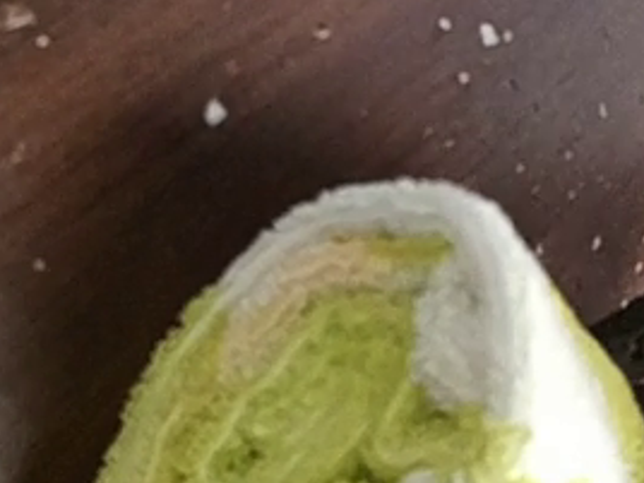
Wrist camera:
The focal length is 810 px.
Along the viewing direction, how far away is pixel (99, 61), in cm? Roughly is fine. 9 cm
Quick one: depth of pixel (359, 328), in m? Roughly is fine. 0.08 m
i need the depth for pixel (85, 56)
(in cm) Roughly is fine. 9 cm
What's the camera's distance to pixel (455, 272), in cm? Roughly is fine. 8 cm
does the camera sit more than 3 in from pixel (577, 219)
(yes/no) yes
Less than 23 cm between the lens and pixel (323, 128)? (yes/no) yes
